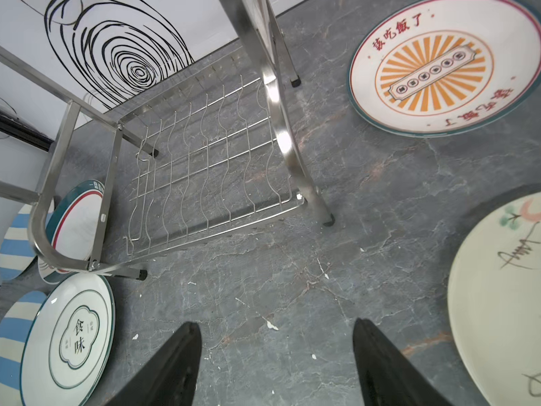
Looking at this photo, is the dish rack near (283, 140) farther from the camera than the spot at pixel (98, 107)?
no
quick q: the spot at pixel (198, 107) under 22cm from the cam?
no
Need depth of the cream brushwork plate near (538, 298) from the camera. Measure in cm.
18.0
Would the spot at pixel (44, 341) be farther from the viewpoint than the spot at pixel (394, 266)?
yes
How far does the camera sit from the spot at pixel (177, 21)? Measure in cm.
49.4
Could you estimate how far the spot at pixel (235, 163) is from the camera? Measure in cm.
37.1
